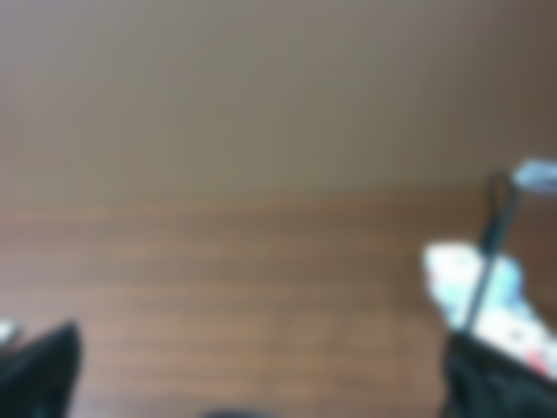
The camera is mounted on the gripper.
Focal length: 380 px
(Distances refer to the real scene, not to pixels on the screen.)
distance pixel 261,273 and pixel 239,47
32.6 cm
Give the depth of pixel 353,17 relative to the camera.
51.5 cm
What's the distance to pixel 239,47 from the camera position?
54.1 cm
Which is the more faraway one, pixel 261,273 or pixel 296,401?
Pixel 261,273
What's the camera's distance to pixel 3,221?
64.8 cm
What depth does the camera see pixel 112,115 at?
59.6 cm
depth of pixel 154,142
61.2 cm
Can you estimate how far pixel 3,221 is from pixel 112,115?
28.8 cm
